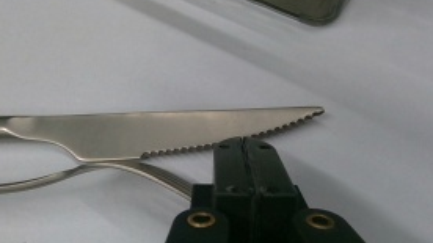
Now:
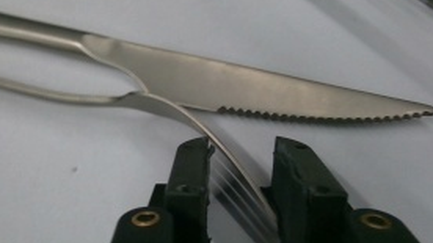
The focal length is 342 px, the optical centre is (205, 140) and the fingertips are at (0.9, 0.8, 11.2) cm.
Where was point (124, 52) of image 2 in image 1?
[47, 125]
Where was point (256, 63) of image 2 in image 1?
[168, 106]
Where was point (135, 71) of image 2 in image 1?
[60, 140]
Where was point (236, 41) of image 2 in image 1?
[147, 91]
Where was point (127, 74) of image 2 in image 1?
[54, 144]
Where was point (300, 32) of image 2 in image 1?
[200, 69]
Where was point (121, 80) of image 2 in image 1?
[51, 152]
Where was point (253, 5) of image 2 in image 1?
[155, 55]
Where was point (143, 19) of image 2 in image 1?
[61, 91]
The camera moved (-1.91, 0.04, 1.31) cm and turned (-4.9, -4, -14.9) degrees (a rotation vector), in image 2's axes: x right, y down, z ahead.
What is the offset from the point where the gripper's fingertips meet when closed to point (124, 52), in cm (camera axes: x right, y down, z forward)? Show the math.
Match in image 1: (47, 125)
Lens distortion: small
Without the rotation = (47, 125) rotated by (4.9, 4, 14.9) degrees = (86, 60)
Parallax in x = 86 - 124 = -38 px
Pixels from centre = 86 - 205 = -119 px
Depth = (focal length × move right - pixels from centre × move ahead) / parallax = (342 × (-1.91) - (-119) × 1.31) / (-38) = (-653.22 - (-155.89)) / (-38) = -497.33 / (-38) = 13.1 cm
Right of the camera = (x - centre x) × depth / focal length = (124 - 205) × 13.1 / 342 = -3.1 cm
Down from the camera = (y - centre y) × depth / focal length = (52 - 140) × 13.1 / 342 = -3.4 cm
From the fingertips = (right, down, depth) - fingertips = (-3.1, -3.4, 13.1) - (0.9, 0.8, 11.2) = (-4.0, -4.2, 1.9) cm
Between the fingers? no
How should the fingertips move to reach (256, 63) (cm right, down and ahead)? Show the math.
Match in image 1: (168, 106)
Lens distortion: small
Without the rotation = (168, 106) rotated by (4.9, 4, 14.9) degrees = (205, 71)
Parallax in x = 205 - 256 = -51 px
Pixels from centre = 205 - 205 = 0 px
Depth = (focal length × move right - pixels from centre × move ahead) / parallax = (342 × (-1.91) - 0 × 1.31) / (-51) = (-653.22 - 0) / (-51) = -653.22 / (-51) = 12.8 cm
Right of the camera = (x - centre x) × depth / focal length = (256 - 205) × 12.8 / 342 = 1.9 cm
Down from the camera = (y - centre y) × depth / focal length = (63 - 140) × 12.8 / 342 = -2.9 cm
From the fingertips = (right, down, depth) - fingertips = (1.9, -2.9, 12.8) - (0.9, 0.8, 11.2) = (1.0, -3.7, 1.6) cm
Between the fingers? no
